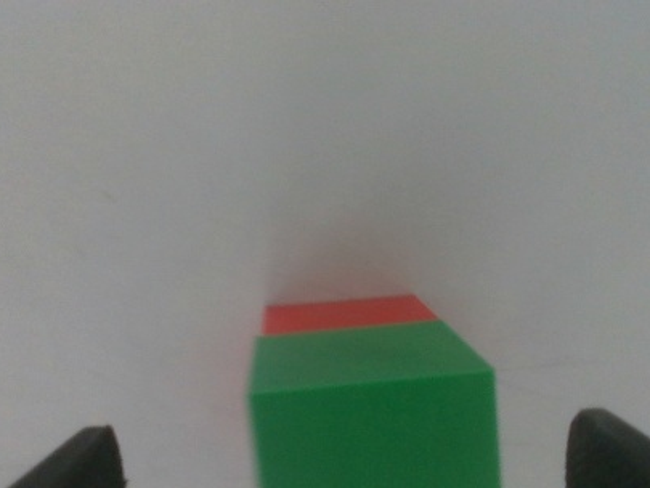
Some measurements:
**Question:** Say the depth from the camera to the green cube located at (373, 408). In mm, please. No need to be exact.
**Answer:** Roughly 136 mm.

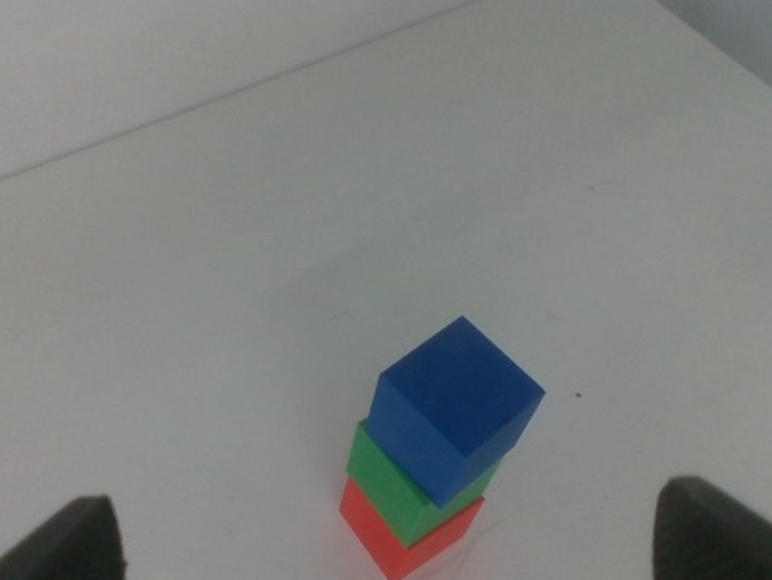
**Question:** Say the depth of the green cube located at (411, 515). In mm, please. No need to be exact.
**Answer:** Roughly 399 mm.

